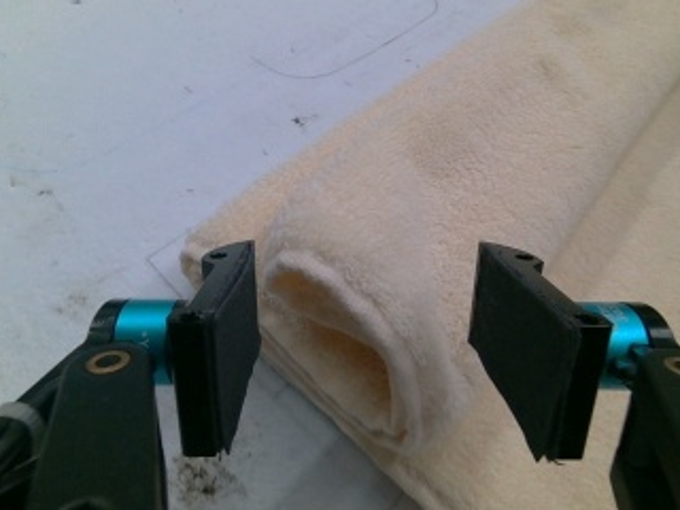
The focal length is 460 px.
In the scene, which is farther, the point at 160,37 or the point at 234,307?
the point at 160,37

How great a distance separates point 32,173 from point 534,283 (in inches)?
7.62

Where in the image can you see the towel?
(464, 168)

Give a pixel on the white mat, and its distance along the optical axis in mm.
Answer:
(30, 128), 196 mm

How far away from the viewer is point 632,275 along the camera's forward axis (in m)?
0.199

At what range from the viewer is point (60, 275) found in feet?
0.527

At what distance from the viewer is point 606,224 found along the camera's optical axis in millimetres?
213

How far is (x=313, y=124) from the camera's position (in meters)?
0.223

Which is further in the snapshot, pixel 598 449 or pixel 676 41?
pixel 676 41

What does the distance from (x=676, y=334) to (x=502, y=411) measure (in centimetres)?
8.5

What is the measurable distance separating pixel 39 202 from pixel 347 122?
0.443 feet

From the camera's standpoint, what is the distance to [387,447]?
134mm

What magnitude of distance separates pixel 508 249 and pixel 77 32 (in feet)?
0.828

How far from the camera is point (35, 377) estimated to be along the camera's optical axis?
14.0 centimetres

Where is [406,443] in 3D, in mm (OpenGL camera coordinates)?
(17, -48, -117)

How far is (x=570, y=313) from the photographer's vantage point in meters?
0.074

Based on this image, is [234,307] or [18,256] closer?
[234,307]

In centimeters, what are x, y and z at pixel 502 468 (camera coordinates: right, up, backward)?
(5.1, -6.7, -14.7)

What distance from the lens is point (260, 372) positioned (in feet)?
0.499
